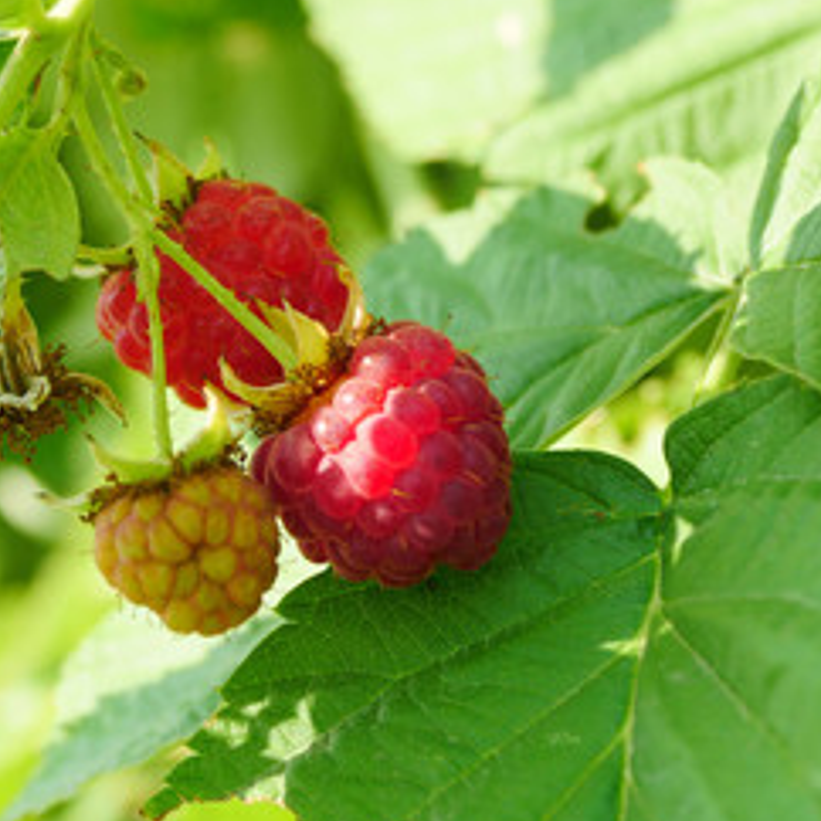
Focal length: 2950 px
Question: How wide is the unripe yellow raspberry at (191, 547), for grasping purposes?
Answer: 1.3 centimetres

Question: What is the true 3D distance from the unripe yellow raspberry at (191, 547) to the dried brown sepal at (22, 391)?
Answer: 2.4 centimetres

